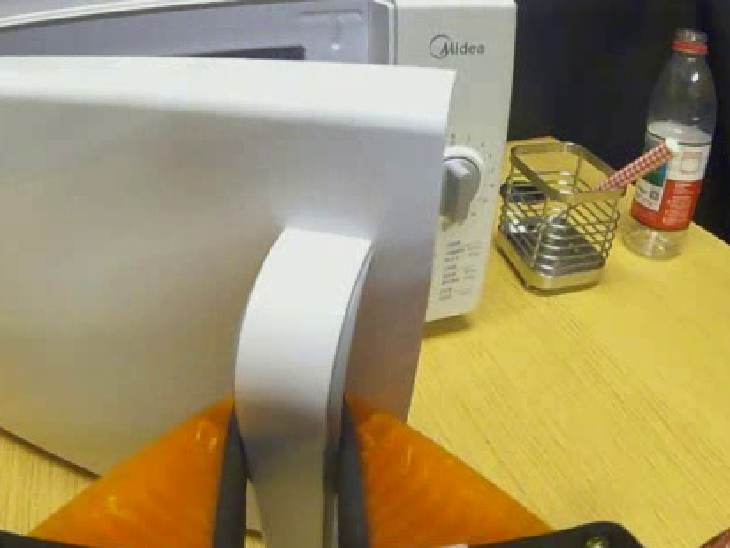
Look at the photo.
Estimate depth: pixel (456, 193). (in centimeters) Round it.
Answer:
33 centimeters
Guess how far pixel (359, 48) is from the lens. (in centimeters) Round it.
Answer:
28 centimeters
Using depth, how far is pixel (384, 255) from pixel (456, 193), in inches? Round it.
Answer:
8 inches
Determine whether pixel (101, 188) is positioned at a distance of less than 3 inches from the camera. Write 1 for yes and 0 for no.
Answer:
0
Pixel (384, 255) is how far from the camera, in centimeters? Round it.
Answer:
13 centimeters
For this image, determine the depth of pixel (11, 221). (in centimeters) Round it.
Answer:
15 centimeters
